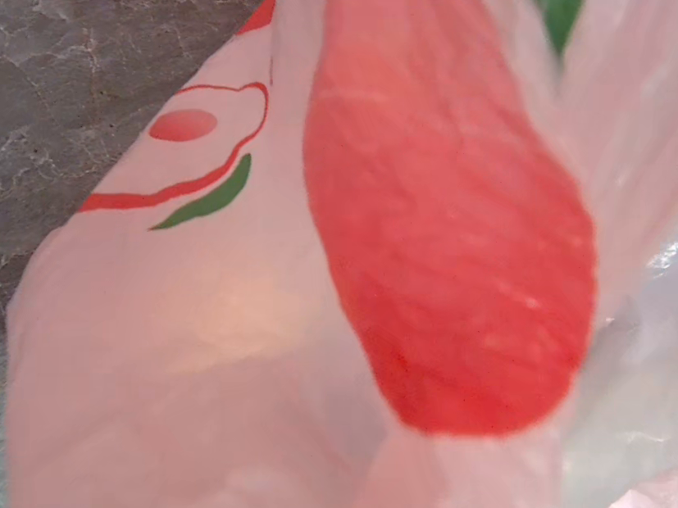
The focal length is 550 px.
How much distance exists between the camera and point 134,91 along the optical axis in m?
0.253

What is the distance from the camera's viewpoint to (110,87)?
25.1cm

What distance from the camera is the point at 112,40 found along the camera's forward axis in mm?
252

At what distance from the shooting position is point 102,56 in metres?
0.250

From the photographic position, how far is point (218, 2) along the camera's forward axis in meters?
0.266

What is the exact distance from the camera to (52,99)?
0.244 meters

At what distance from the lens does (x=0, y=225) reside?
236mm

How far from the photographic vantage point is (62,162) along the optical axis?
24.3 centimetres

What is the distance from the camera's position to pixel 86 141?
0.246 metres
